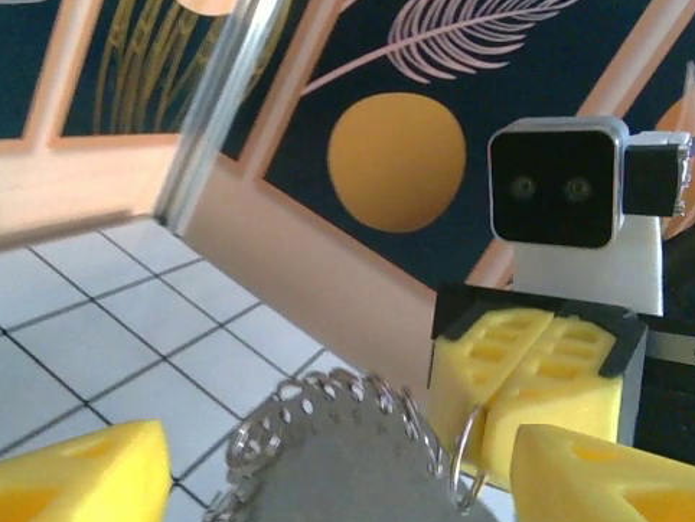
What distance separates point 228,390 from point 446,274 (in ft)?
1.03

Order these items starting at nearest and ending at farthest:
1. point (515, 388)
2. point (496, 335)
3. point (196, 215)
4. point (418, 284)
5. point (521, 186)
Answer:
point (515, 388) → point (496, 335) → point (521, 186) → point (418, 284) → point (196, 215)

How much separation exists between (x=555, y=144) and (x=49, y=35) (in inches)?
19.28

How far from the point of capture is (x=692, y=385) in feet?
0.62

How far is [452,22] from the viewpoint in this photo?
2.146 feet

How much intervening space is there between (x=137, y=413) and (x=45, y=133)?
299 mm

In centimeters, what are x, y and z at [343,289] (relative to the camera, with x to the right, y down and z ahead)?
(-0.5, 3.8, 78.2)

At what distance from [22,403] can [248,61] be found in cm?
50.0

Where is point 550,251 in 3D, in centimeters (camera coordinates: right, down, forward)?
(7.4, -0.3, 20.9)

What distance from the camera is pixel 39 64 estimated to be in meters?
0.51

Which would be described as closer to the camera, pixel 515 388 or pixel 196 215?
pixel 515 388

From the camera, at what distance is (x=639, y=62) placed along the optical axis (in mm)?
598

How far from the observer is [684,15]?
0.57 metres

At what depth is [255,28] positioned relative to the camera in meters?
0.72

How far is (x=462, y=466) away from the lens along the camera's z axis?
138mm

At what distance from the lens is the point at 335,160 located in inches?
29.34

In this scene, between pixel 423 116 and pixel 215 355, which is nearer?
pixel 215 355

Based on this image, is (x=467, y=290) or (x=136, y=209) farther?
(x=136, y=209)

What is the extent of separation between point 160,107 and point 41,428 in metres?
0.42

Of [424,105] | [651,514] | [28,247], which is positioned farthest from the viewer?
[424,105]

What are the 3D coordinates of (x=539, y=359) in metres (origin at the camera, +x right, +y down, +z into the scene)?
(0.051, 0.026, 0.154)

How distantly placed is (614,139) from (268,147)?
2.084 ft

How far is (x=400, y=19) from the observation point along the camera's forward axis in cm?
67.5
